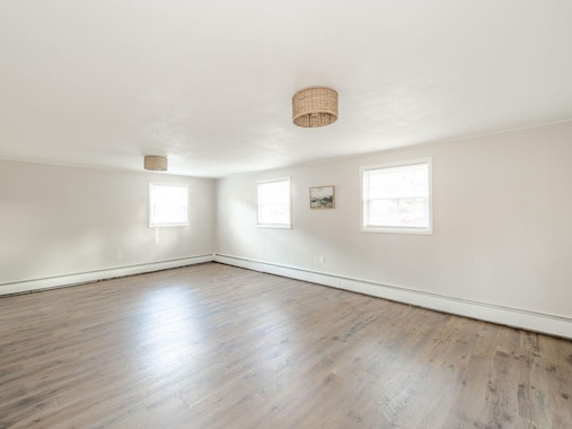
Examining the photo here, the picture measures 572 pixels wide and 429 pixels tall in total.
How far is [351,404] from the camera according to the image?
2.07 meters

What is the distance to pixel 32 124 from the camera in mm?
2680

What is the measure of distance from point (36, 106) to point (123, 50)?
1.48 m

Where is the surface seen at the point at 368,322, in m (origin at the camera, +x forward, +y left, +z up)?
(3.59, -1.01, -1.35)

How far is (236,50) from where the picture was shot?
5.20 ft

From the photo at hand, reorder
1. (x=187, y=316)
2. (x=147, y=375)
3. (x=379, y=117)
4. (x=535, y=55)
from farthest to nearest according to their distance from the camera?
(x=187, y=316)
(x=379, y=117)
(x=147, y=375)
(x=535, y=55)

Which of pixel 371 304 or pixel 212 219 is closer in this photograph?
pixel 371 304

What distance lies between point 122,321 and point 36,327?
3.13ft

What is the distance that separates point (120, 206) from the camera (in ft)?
18.3

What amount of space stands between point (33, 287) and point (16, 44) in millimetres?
4842

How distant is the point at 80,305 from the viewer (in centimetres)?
386

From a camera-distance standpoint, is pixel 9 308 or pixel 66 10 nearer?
pixel 66 10

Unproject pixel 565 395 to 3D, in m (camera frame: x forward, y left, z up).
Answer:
(2.31, -2.09, -1.36)

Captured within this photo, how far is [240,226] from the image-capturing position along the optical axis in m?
6.75

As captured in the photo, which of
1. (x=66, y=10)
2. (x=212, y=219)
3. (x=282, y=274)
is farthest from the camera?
(x=212, y=219)

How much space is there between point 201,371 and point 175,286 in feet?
9.75

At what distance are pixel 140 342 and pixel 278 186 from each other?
13.3 feet

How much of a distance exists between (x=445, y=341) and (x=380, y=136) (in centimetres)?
247

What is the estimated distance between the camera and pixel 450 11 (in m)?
1.38

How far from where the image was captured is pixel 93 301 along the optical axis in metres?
4.03

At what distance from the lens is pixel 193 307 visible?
12.9 feet

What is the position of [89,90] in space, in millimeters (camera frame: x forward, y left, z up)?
(1991, 1573, 986)

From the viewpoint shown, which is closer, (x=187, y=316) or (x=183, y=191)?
(x=187, y=316)
